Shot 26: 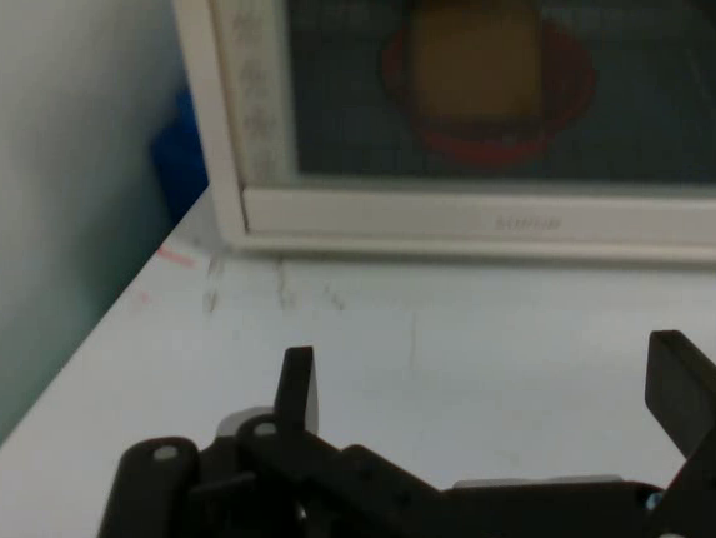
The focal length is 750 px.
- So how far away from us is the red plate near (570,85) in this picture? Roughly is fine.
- I'd say 464 mm.
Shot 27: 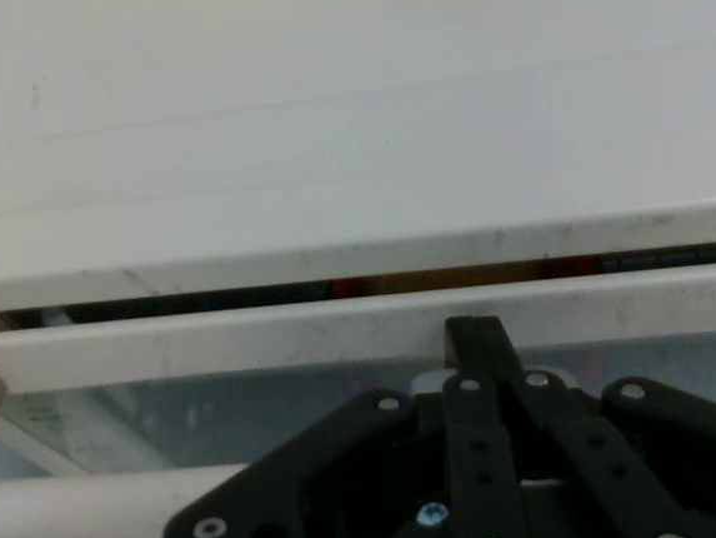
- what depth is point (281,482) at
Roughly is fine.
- 117 mm from the camera.
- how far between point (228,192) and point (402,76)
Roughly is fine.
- I'd say 60 mm.
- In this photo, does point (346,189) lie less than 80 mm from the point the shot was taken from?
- no
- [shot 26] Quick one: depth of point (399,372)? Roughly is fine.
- Looks like 466 mm.
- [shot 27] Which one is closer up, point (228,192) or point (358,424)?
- It's point (358,424).
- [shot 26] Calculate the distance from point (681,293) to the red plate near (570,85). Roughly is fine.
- The distance is about 161 mm.
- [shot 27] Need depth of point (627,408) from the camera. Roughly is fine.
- 140 mm, roughly.
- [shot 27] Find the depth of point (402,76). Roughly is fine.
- Looks like 214 mm.
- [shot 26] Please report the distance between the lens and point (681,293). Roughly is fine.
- It's roughly 507 mm from the lens.
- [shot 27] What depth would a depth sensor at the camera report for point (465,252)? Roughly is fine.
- 182 mm from the camera.
